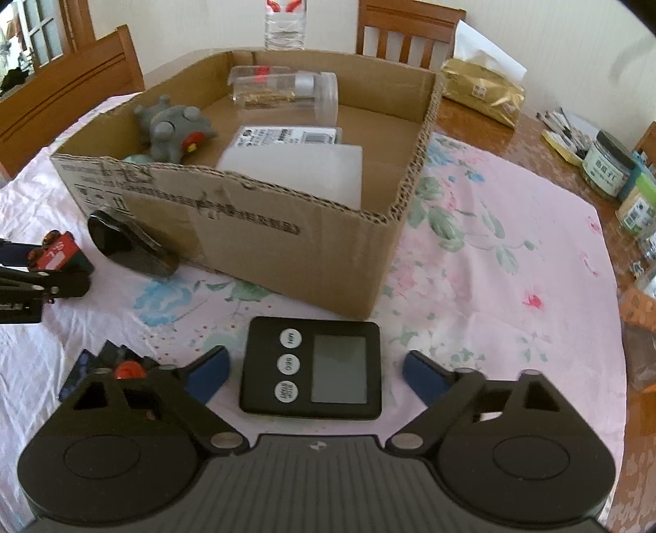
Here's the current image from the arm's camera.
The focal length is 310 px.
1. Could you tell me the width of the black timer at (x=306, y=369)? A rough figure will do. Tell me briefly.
roughly 3in
